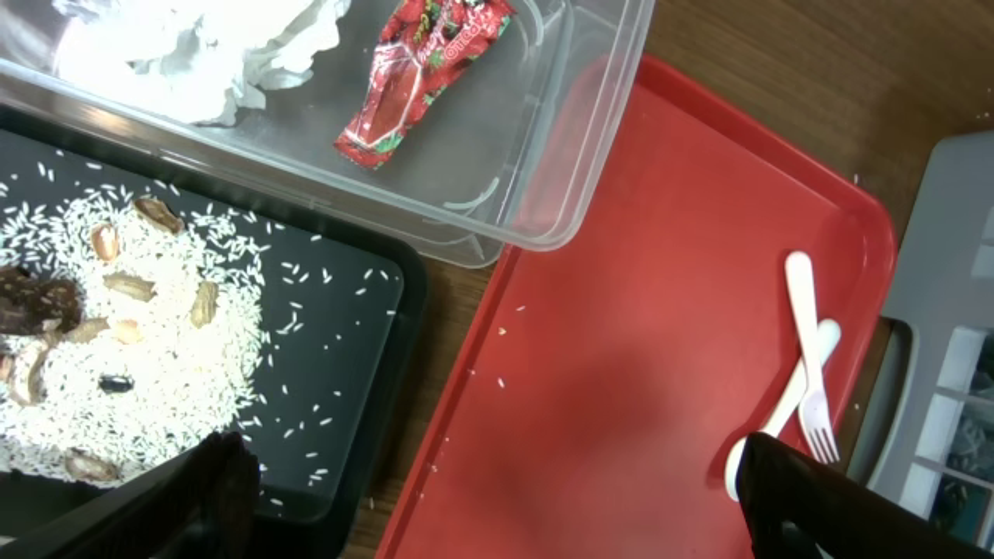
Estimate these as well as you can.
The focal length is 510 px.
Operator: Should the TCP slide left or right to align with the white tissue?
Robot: left
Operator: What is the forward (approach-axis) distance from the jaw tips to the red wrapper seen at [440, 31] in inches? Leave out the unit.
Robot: 10.0
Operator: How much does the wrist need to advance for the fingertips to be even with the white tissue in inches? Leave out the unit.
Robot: 8.0
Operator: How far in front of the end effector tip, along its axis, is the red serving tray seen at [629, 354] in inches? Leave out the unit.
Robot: 8.6
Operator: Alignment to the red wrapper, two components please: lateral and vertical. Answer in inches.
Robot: left 1.3, then up 2.9
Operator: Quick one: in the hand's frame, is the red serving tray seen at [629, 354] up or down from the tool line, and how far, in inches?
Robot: down 5.0
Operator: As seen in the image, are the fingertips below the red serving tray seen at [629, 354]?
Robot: yes
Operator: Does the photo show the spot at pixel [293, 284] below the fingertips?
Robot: no
